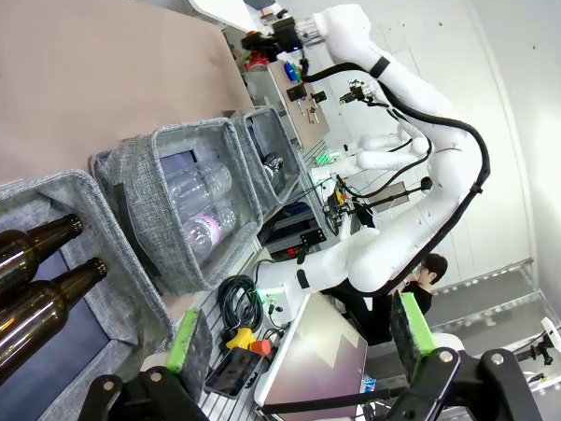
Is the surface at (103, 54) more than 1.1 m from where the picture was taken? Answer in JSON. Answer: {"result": false}
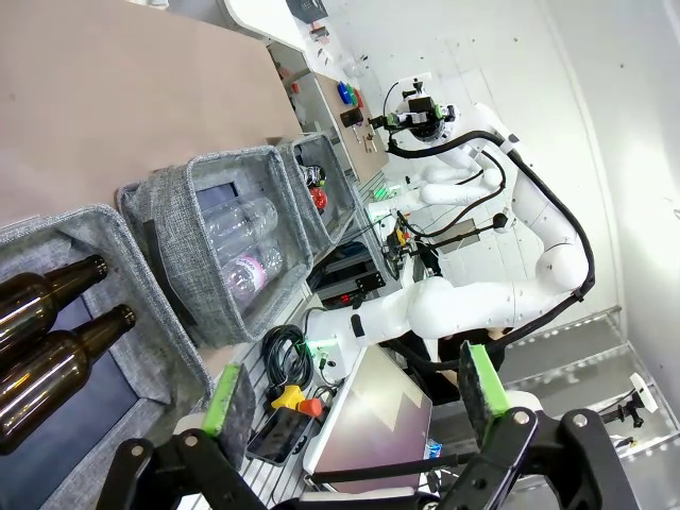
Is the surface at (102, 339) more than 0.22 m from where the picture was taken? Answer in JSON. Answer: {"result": true}
